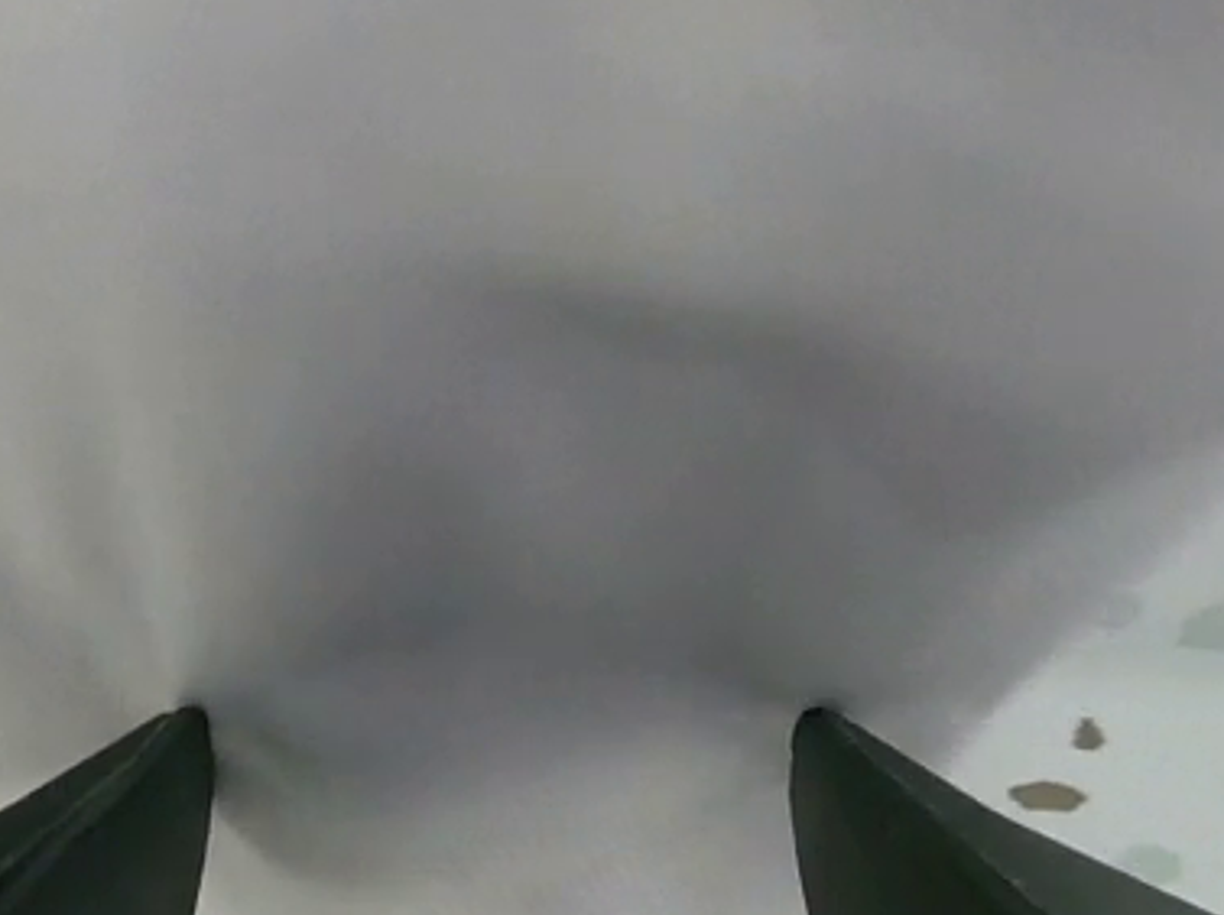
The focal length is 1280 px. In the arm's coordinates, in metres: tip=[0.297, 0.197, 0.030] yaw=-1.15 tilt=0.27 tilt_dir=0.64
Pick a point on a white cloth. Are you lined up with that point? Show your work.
White cloth: at (501, 293)
Spot straight below the gripper: (504, 678)
Offset right in the image ≈ 0.000 m
Offset up in the image ≈ 0.051 m
Image right, in the arm's axes = (cos(yaw), sin(yaw)) = (cos(-1.15), sin(-1.15)) = (0.408, -0.913)
Image up, in the arm's axes = (-sin(yaw), cos(yaw)) = (0.913, 0.408)
Move = offset right × image right + offset up × image up = 0.000 × (0.408, -0.913) + 0.051 × (0.913, 0.408) = (0.047, 0.021) m
Target = tip + move = (0.297, 0.197) + (0.047, 0.021) = (0.344, 0.218) m
Distance to move = √(0.047² + 0.021²) = 0.051 m
Lined up (within 0.02 m)? 0.051 ≥ 0.02, so no
